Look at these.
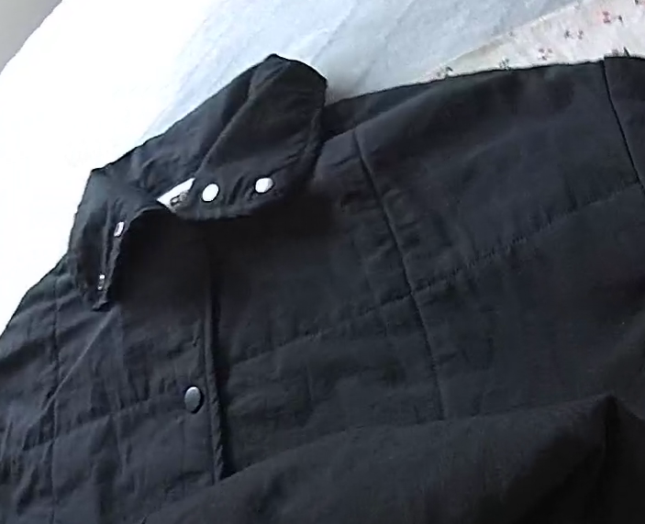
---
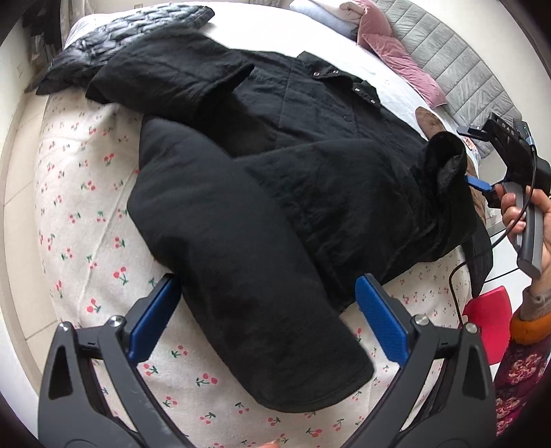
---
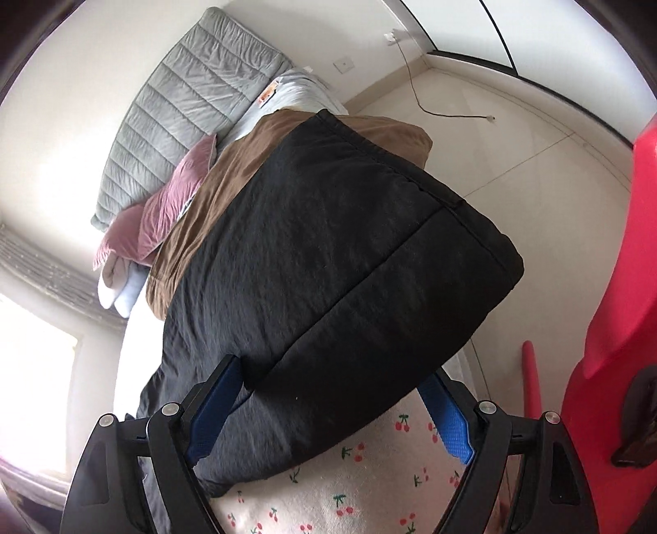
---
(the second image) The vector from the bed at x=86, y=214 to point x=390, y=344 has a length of 10.8 inches.
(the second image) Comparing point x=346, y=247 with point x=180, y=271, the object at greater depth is point x=346, y=247.
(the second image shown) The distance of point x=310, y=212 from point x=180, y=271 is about 5.3 inches.
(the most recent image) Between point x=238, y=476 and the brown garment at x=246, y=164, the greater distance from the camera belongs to the brown garment at x=246, y=164.
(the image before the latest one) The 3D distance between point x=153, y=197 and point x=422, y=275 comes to 15.5 inches.
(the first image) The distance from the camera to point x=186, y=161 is 17.8 inches.
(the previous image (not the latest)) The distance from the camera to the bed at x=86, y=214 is 6.6 inches.
